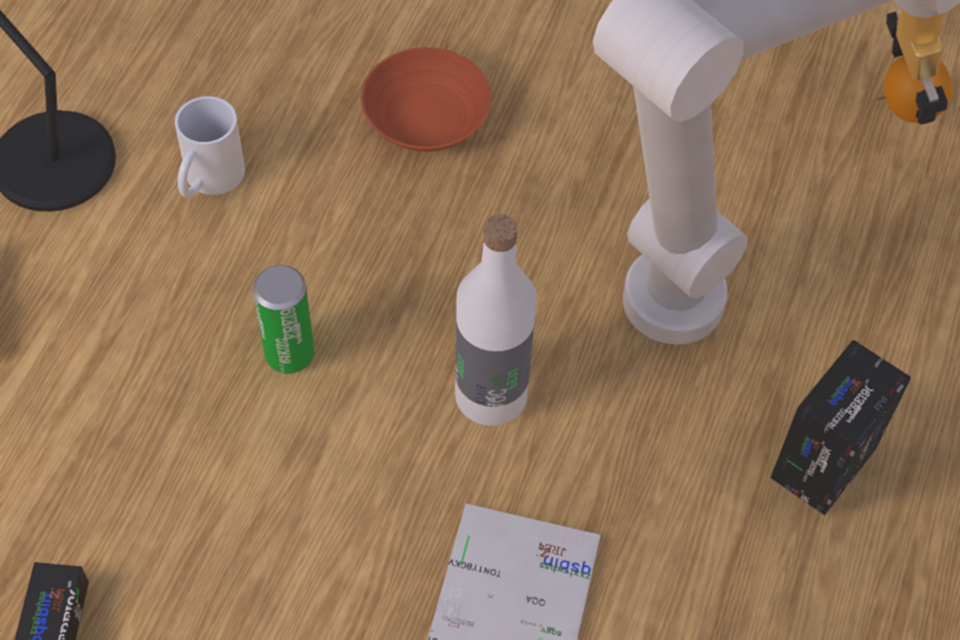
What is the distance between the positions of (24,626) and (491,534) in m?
0.451

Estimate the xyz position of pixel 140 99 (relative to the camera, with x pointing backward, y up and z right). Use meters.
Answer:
(-1.891, 0.258, -0.398)

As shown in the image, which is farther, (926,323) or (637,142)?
(637,142)

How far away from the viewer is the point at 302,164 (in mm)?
1846

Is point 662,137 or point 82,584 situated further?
point 82,584

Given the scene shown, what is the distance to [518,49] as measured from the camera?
1945 mm

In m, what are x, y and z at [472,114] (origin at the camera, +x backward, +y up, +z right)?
(-1.872, 0.238, -0.009)

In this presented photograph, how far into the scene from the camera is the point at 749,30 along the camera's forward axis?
1.340 m

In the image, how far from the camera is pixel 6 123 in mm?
1868

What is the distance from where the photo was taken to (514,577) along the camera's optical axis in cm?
157.2

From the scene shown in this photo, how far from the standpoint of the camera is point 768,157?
6.122ft

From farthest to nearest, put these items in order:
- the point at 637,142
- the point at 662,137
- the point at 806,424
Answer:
the point at 637,142 > the point at 806,424 > the point at 662,137

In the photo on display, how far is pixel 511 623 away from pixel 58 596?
1.407ft

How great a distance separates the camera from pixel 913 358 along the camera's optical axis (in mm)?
1726

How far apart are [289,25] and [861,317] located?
0.764 meters

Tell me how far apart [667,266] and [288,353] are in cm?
39.7

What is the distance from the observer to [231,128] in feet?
5.759
